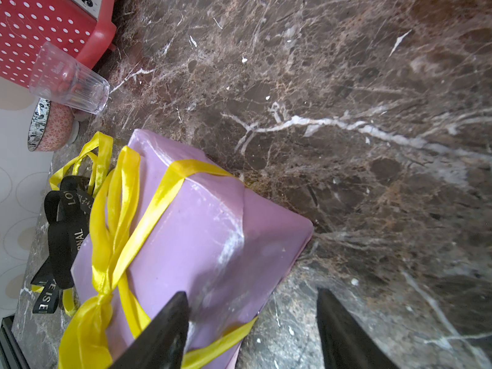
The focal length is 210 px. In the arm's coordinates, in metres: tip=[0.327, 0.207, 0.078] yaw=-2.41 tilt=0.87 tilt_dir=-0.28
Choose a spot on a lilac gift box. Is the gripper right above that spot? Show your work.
Lilac gift box: at (225, 244)
Where the gripper would land: (302, 278)
Offset right in the picture ≈ -0.006 m
Offset up in the picture ≈ 0.023 m
Picture right, in the arm's axes = (cos(yaw), sin(yaw)) = (cos(-2.41), sin(-2.41)) = (-0.744, -0.668)
Picture up, in the arm's axes = (-sin(yaw), cos(yaw)) = (0.668, -0.744)
Move = offset right * picture right + offset up * picture up = -0.006 * (-0.744, -0.668) + 0.023 * (0.668, -0.744) = (0.020, -0.013) m
New position = tip + move = (0.327, 0.207) + (0.020, -0.013) = (0.347, 0.194) m
Distance to move = sqrt(0.020^2 + (-0.013)^2) = 0.024 m
Lined up (within 0.02 m)? 0.024 >= 0.02, so no
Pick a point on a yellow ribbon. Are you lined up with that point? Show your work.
Yellow ribbon: at (84, 351)
Where the gripper would land: (302, 278)
Offset right in the picture ≈ -0.089 m
Offset up in the picture ≈ -0.030 m
Picture right, in the arm's axes = (cos(yaw), sin(yaw)) = (cos(-2.41), sin(-2.41)) = (-0.744, -0.668)
Picture up, in the arm's axes = (-sin(yaw), cos(yaw)) = (0.668, -0.744)
Move = offset right * picture right + offset up * picture up = -0.089 * (-0.744, -0.668) + (-0.030) * (0.668, -0.744) = (0.046, 0.082) m
New position = tip + move = (0.327, 0.207) + (0.046, 0.082) = (0.373, 0.289) m
Distance to move = sqrt(0.046^2 + 0.082^2) = 0.094 m
Lined up (within 0.02 m)? 0.094 >= 0.02, so no
